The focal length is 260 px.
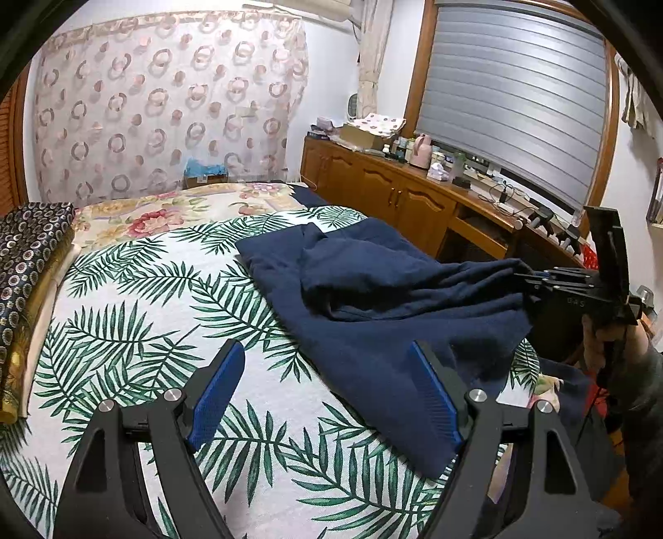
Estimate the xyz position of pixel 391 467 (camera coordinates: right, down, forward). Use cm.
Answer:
(5.0, 14.4, 15.3)

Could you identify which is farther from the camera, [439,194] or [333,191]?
[333,191]

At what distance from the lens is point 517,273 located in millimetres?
224

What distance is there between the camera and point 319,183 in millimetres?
2099

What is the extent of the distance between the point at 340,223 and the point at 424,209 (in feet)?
3.637

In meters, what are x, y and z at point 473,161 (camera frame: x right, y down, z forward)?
(1.031, -0.815, 1.432)

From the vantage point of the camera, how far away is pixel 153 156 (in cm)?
144.0

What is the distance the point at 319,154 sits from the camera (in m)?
1.998

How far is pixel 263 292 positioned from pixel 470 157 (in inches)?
71.39

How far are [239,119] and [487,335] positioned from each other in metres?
2.130

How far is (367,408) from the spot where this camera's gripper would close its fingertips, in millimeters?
91

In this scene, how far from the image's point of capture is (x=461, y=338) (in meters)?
0.214

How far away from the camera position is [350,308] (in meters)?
0.264

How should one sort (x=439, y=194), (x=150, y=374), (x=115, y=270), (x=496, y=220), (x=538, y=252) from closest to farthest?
1. (x=150, y=374)
2. (x=115, y=270)
3. (x=538, y=252)
4. (x=496, y=220)
5. (x=439, y=194)

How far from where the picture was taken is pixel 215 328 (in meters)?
0.230

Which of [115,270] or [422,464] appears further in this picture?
[115,270]

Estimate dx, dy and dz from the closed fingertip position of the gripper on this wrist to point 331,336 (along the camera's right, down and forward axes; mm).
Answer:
(6, 17, 98)

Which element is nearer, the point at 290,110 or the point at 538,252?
the point at 538,252

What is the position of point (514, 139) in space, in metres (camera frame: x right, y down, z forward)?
(1.213, -0.898, 1.129)

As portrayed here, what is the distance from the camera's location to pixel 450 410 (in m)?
0.067

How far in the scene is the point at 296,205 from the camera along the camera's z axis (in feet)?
4.010

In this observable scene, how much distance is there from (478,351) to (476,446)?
0.198m

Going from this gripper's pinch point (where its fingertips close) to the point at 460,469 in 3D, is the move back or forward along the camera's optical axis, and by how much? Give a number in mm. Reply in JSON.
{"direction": "back", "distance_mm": 87}

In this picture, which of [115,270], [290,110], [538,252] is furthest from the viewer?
[290,110]

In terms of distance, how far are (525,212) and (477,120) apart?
72.2 centimetres

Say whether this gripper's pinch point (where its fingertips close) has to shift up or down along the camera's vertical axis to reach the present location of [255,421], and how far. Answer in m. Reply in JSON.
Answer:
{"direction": "down", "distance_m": 0.073}
